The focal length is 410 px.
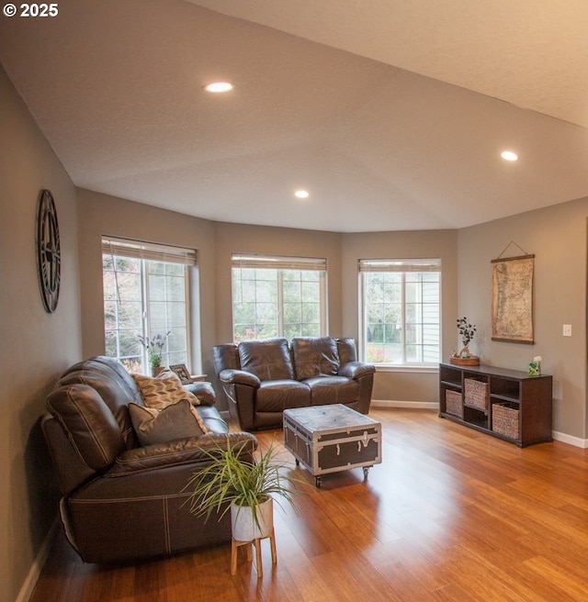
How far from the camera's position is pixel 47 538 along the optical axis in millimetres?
2295

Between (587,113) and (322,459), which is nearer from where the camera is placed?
(587,113)

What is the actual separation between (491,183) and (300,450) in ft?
9.81

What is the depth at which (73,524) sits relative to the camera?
200 cm

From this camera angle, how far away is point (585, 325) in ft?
12.4

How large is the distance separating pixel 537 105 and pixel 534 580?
7.95 ft

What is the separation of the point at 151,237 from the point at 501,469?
12.7ft

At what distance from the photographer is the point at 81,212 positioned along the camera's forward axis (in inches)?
143

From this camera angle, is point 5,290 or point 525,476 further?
point 525,476

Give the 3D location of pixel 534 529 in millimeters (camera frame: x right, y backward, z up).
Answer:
(1441, -2480, -1369)

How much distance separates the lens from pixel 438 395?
519cm

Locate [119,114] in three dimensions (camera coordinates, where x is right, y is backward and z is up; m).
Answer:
(-1.01, -2.39, 1.08)

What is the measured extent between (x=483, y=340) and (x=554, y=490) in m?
2.13

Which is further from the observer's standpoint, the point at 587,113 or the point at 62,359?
the point at 62,359

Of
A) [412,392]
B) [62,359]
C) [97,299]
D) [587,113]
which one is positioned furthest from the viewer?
[412,392]

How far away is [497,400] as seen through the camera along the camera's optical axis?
4.28 meters

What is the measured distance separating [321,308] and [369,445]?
2.80 meters

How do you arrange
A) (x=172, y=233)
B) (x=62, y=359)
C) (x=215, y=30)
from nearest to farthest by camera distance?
(x=215, y=30)
(x=62, y=359)
(x=172, y=233)

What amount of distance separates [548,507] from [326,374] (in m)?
2.71

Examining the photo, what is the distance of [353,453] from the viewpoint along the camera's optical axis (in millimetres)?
3123

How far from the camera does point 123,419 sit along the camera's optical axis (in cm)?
245

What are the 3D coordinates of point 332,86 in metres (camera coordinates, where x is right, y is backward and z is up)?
(0.23, -2.48, 1.29)

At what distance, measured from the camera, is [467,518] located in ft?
8.56
